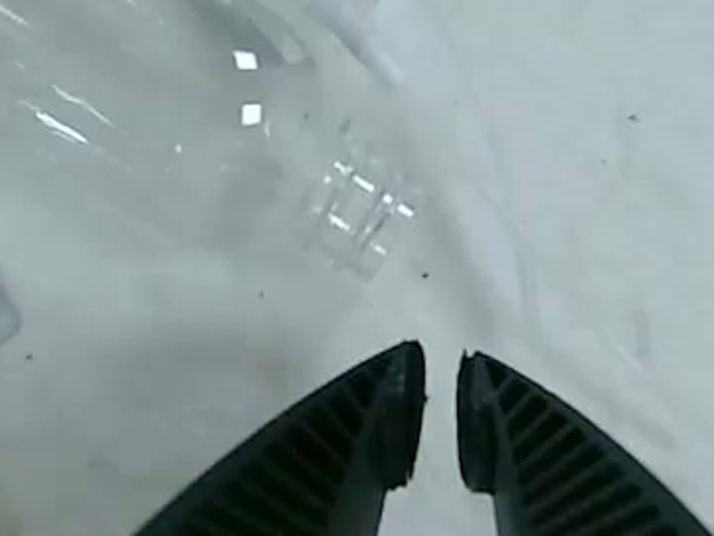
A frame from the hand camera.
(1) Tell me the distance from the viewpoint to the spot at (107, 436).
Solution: 16.1 cm or so.
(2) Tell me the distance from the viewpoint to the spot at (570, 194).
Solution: 18.5 cm or so.
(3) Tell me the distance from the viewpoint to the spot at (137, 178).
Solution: 17.4 cm or so.
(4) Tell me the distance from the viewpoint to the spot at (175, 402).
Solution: 16.4 cm or so.
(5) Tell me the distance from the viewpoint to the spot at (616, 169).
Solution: 18.8 cm or so.
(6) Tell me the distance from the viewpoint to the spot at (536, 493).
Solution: 10.5 cm or so.
